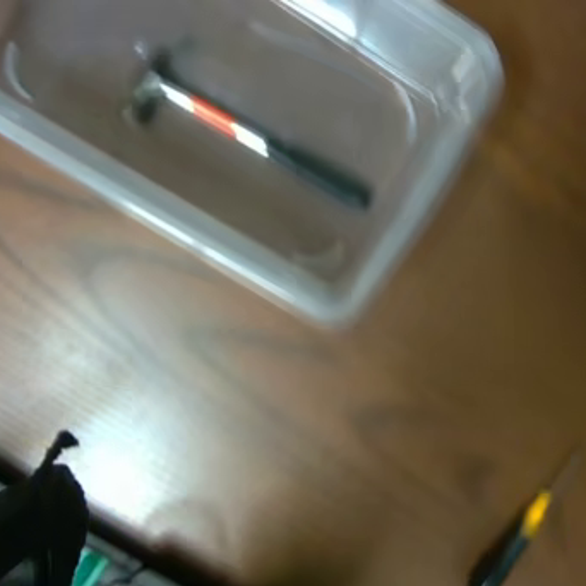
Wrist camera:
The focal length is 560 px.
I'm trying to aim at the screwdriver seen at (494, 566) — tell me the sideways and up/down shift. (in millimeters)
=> 115 millimetres right, 296 millimetres down
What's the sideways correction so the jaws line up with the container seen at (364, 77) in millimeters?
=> 10 millimetres right
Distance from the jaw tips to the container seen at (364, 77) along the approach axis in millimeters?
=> Approx. 364 millimetres
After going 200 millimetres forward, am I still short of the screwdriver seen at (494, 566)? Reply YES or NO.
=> YES
